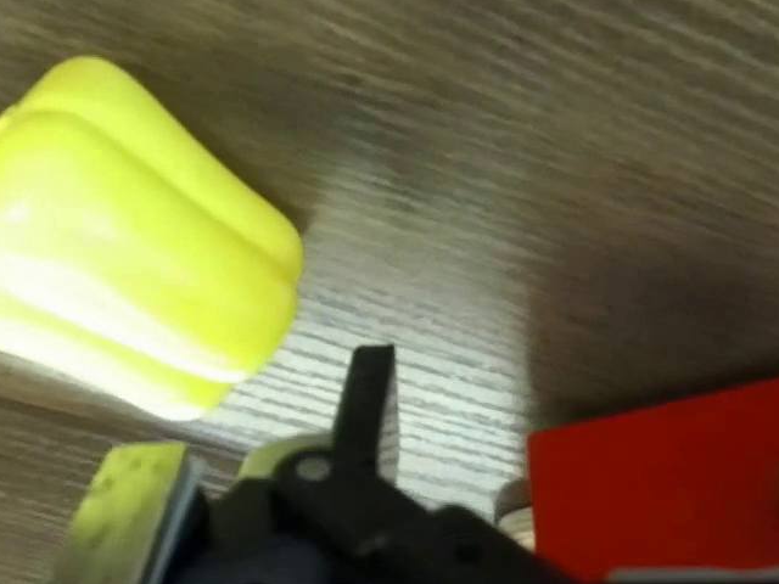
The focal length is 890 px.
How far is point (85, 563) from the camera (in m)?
0.095
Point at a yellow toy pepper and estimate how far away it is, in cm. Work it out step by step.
Location: (105, 262)
Opposite edges: (24, 358), (132, 79)
Apparent size = √((132 - 24)² + (358 - 79)²) = 299 px
True size ≈ 5.1 cm
Distance from the camera = focal length × true size / apparent size = 890 × 5.1 / 299 = 15.2 cm
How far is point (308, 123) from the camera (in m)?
0.171
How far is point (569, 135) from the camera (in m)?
0.172
